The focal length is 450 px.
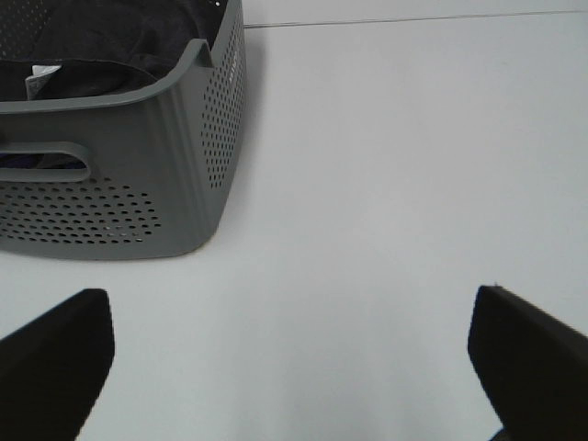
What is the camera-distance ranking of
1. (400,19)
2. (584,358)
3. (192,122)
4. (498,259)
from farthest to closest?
(400,19), (498,259), (192,122), (584,358)

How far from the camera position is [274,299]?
0.391 metres

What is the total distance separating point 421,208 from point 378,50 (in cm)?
28.8

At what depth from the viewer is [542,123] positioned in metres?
0.537

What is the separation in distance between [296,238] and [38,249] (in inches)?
9.10

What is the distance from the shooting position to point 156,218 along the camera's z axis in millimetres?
369

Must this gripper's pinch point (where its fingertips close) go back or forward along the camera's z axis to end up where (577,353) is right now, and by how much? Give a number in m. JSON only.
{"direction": "back", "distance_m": 0.036}

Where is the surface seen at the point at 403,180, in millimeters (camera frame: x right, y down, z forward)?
(118, -21, 481)

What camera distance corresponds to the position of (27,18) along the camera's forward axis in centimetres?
51.6

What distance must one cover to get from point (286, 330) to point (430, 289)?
0.130 meters

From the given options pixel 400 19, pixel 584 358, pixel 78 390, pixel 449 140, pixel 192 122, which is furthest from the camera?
pixel 400 19

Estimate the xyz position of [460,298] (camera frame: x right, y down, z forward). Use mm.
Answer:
(144, 84, 390)

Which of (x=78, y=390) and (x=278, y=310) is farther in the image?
(x=278, y=310)

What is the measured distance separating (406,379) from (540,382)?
0.902ft

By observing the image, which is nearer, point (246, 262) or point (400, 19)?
point (246, 262)

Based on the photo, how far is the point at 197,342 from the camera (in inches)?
14.48

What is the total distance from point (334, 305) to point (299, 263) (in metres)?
0.051

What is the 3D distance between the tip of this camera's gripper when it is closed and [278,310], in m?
0.271

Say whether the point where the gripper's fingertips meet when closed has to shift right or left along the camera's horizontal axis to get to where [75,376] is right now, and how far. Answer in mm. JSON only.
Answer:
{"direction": "left", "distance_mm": 48}

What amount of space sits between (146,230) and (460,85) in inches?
16.98

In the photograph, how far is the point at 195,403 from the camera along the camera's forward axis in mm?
338

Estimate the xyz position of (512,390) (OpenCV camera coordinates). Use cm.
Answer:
(5.0, 4.3, 10.3)

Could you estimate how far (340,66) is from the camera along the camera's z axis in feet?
2.021

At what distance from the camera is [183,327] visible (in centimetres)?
37.6

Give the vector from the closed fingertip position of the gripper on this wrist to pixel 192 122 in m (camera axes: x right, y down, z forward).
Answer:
(-0.072, -0.088, 0.206)

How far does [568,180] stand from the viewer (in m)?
0.479
